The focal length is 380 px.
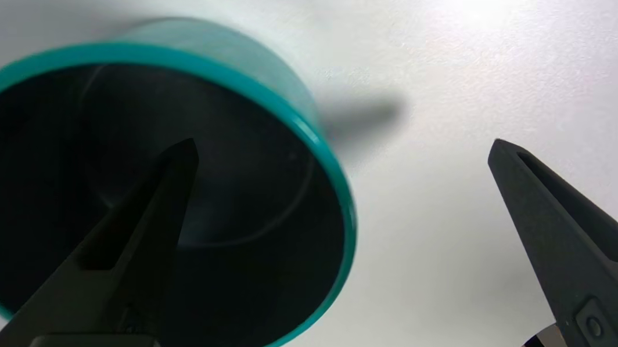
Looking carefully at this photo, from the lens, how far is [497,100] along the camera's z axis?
0.550ft

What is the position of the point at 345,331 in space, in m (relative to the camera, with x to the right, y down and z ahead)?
(0.023, 0.102, 0.244)

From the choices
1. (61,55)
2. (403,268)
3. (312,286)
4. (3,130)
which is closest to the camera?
(61,55)

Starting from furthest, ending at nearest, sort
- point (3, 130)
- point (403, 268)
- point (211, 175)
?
point (403, 268) → point (211, 175) → point (3, 130)

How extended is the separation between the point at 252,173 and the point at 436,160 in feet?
0.292

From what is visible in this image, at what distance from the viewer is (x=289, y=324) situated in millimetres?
135

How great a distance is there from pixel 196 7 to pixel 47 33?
0.208 feet

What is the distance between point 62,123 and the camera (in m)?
0.143

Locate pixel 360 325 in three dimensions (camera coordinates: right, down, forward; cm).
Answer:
(3.3, 9.7, 24.2)

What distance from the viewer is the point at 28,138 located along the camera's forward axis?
123 mm

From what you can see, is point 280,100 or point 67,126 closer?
point 280,100

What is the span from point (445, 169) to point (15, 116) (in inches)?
6.79

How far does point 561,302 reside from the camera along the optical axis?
87 millimetres

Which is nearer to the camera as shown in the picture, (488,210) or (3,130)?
(3,130)

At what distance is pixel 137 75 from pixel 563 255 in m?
0.153

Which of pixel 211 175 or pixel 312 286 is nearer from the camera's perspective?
pixel 312 286

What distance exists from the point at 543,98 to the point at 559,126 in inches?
0.72

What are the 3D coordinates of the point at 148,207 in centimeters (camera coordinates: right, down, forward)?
(-3.8, 0.8, 8.9)

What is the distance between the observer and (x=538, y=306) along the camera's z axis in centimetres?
23.7

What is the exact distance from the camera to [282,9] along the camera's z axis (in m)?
0.146

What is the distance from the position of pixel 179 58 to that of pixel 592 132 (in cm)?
19.1

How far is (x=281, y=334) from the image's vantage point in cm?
13.5

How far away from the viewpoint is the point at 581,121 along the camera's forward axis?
0.174 meters
